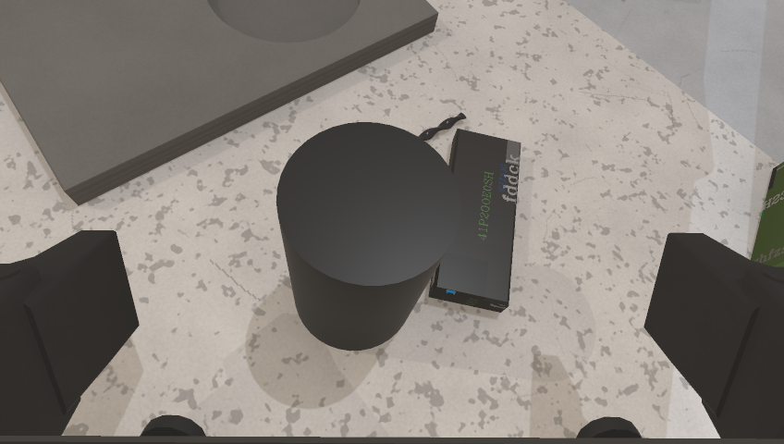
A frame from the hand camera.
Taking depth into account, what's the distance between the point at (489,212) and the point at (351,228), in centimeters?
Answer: 6.8
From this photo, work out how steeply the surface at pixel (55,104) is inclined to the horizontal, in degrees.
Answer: 0
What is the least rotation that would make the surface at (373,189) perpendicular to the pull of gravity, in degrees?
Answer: 0
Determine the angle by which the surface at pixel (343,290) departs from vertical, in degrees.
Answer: 0
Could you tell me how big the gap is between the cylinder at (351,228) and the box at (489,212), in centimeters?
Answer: 0.4
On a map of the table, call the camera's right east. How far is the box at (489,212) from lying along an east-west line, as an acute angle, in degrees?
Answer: 80
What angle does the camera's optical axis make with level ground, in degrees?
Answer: 63
